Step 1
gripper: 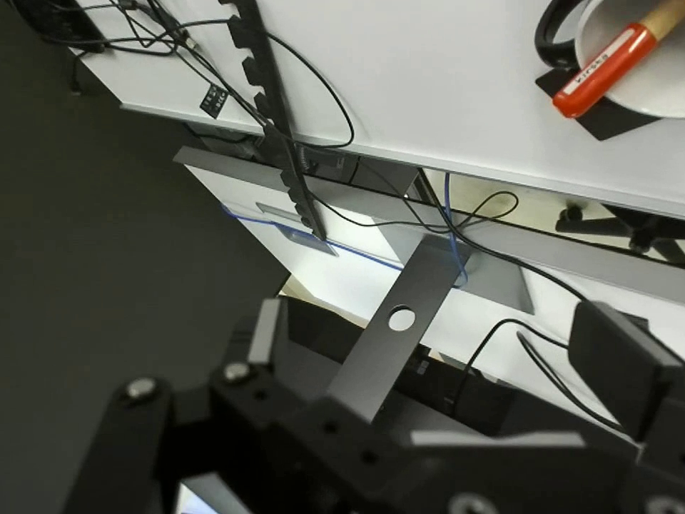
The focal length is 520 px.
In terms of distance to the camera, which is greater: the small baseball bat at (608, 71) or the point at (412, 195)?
point at (412, 195)
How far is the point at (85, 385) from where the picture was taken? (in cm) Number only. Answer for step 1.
111.7
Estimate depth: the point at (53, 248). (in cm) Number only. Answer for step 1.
99.9
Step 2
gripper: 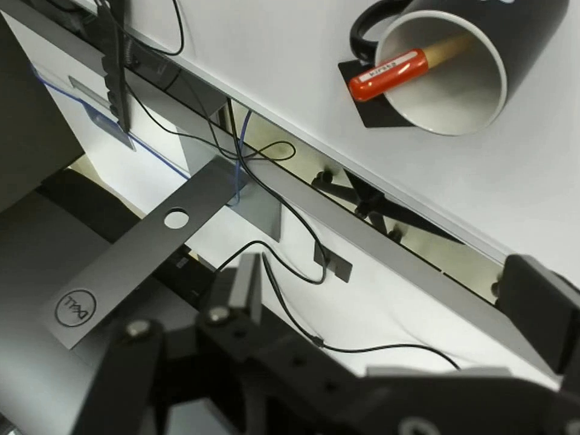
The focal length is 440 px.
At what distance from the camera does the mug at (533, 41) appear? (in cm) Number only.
25.1
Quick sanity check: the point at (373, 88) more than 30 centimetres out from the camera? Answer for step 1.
Yes.
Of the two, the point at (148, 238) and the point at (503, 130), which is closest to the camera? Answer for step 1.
point at (503, 130)
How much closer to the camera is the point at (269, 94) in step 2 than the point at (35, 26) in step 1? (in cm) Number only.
23.5
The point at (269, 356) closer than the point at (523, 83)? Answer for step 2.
Yes.
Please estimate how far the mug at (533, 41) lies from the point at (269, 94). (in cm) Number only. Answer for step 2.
33.1
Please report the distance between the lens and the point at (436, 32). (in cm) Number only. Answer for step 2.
26.5
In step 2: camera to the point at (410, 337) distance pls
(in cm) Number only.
76.9
